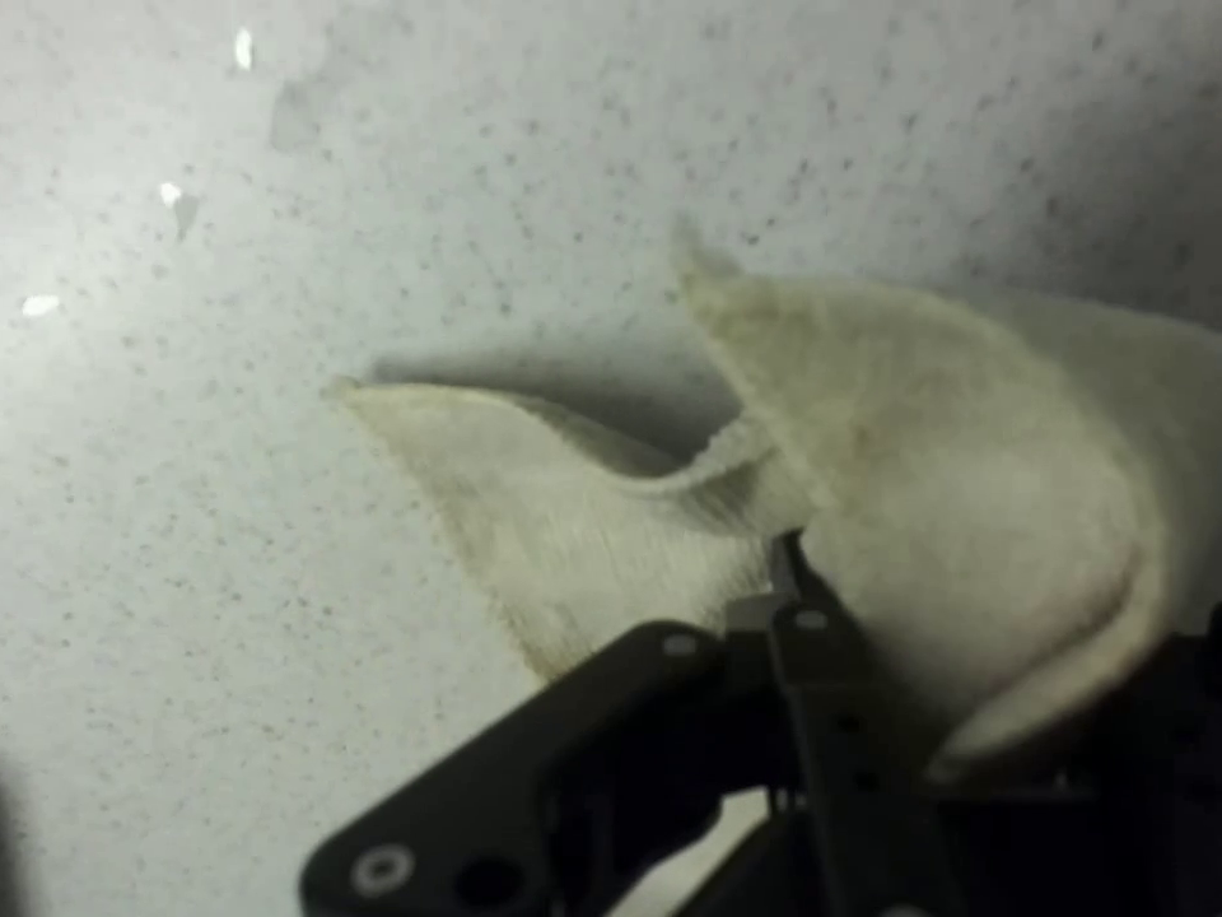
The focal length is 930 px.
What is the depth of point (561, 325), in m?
0.161
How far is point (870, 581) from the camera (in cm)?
13.9
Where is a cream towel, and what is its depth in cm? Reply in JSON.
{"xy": [984, 434], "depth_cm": 13.2}
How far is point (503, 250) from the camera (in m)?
0.156
